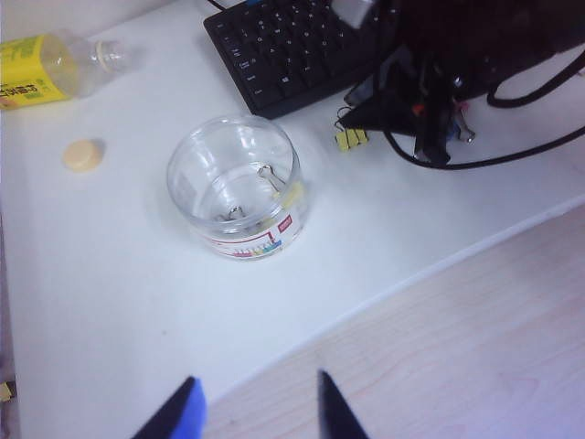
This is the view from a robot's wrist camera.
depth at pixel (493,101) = 37.2 cm.
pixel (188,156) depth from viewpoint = 33.3 cm.
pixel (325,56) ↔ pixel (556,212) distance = 24.7 cm.
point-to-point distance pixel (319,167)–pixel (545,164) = 18.6 cm.
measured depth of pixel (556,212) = 32.7 cm.
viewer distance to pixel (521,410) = 31.5 cm.
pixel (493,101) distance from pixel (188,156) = 27.0 cm.
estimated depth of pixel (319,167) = 37.5 cm.
